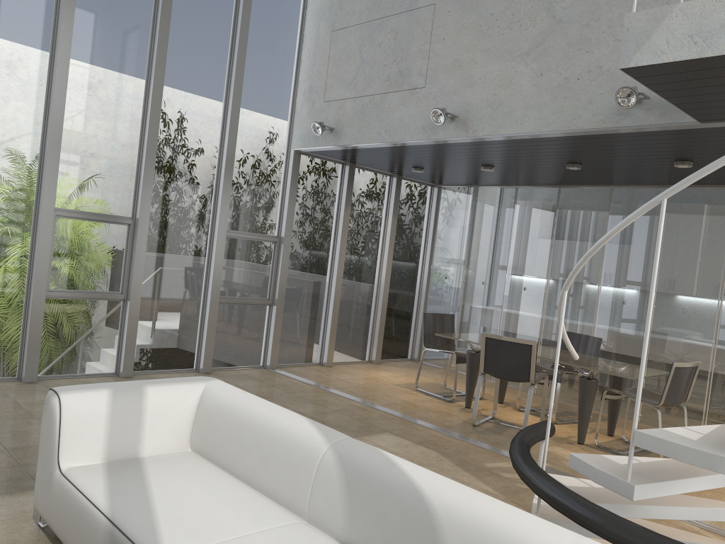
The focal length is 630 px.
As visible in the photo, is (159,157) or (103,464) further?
(159,157)

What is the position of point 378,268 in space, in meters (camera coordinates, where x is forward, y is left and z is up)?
(8.94, -0.23, 0.05)

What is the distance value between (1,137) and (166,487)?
415 centimetres

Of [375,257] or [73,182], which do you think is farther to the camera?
[375,257]

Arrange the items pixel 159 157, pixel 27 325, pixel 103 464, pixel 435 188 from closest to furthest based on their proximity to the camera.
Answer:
pixel 103 464
pixel 27 325
pixel 159 157
pixel 435 188

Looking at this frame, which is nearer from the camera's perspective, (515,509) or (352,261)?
(515,509)

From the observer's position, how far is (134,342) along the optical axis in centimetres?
644

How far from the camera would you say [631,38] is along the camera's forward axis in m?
3.39

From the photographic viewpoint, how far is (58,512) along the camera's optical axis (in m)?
2.85

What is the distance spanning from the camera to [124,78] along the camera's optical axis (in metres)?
6.21

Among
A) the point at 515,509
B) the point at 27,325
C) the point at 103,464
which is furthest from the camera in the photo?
the point at 27,325

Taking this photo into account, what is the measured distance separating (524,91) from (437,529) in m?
4.10

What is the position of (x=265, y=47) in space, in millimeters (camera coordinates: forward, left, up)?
(7289, 1122, 2601)

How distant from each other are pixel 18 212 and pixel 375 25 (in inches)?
157

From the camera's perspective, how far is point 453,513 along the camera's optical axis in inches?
86.6

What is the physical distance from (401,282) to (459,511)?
7143 millimetres

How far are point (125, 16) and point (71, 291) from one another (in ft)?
8.98

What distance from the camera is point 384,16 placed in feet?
21.6

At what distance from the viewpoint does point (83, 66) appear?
234 inches

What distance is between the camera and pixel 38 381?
5860 millimetres

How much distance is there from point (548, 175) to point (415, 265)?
2.75m

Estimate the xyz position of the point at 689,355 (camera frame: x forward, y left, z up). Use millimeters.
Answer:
(6820, -3549, -911)

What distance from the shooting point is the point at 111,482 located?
2.81 metres
